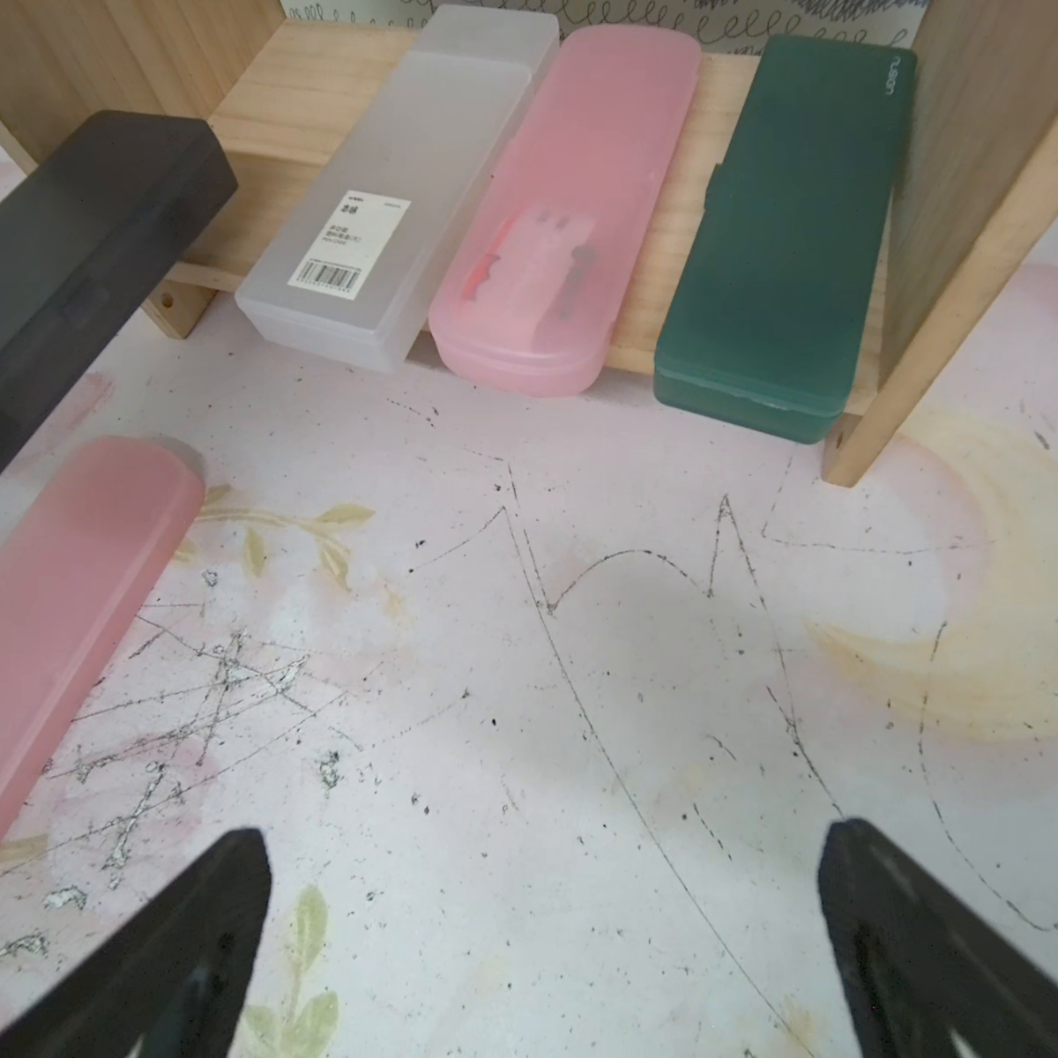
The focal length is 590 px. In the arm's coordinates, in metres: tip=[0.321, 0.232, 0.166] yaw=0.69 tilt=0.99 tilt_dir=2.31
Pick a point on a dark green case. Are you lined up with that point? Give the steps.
Dark green case: pixel (780, 239)
Going straight down, the gripper lands at: (567, 871)
Offset right in the picture ≈ 0.089 m
Offset up in the picture ≈ 0.202 m
Picture right, in the arm's axes = (cos(yaw), sin(yaw)) = (cos(0.69), sin(0.69)) = (0.771, 0.637)
Picture up, in the arm's axes = (-sin(yaw), cos(yaw)) = (-0.637, 0.771)
Move = offset right × picture right + offset up × picture up = 0.089 × (0.771, 0.637) + 0.202 × (-0.637, 0.771) = (-0.060, 0.212) m
Goal = tip + move = (0.321, 0.232) + (-0.060, 0.212) = (0.261, 0.444) m
Length of the move = √((-0.060)² + 0.212²) = 0.220 m
Lined up (within 0.02 m)? 0.220 ≥ 0.02, so no
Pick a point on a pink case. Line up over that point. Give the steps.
Pink case: pixel (562, 219)
Going straight down, the gripper lands at: (567, 871)
Offset right in the picture ≈ 0.003 m
Offset up in the picture ≈ 0.228 m
Picture right, in the arm's axes = (cos(yaw), sin(yaw)) = (cos(0.69), sin(0.69)) = (0.771, 0.637)
Picture up, in the arm's axes = (-sin(yaw), cos(yaw)) = (-0.637, 0.771)
Move = offset right × picture right + offset up × picture up = 0.003 × (0.771, 0.637) + 0.228 × (-0.637, 0.771) = (-0.143, 0.178) m
Goal = tip + move = (0.321, 0.232) + (-0.143, 0.178) = (0.178, 0.410) m
Length of the move = √((-0.143)² + 0.178²) = 0.228 m
Lined up already (within 0.02 m)? 0.228 ≥ 0.02, so no
